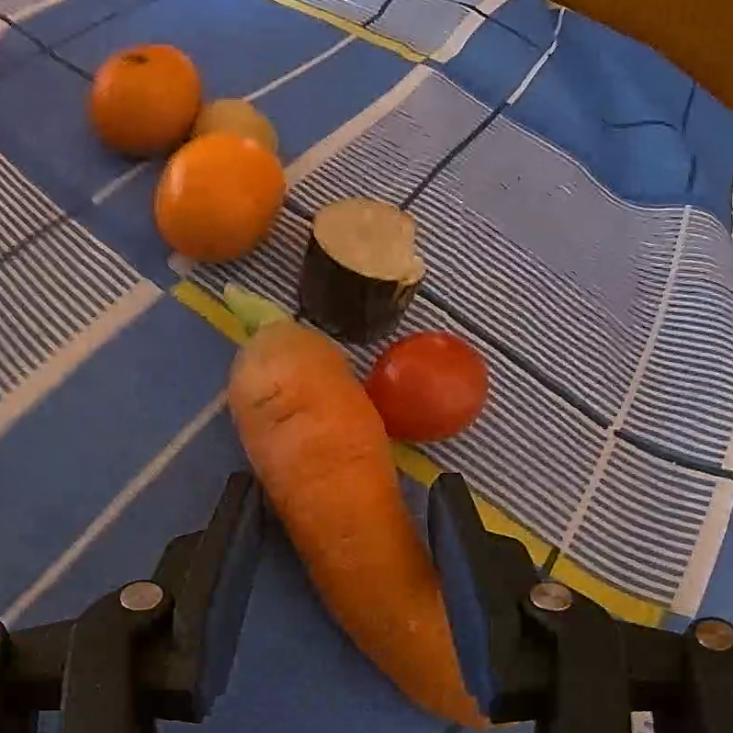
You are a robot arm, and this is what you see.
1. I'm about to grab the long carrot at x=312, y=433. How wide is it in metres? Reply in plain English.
Best guess: 0.023 m.
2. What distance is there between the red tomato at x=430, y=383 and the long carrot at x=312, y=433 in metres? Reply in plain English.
Somewhere around 0.032 m.
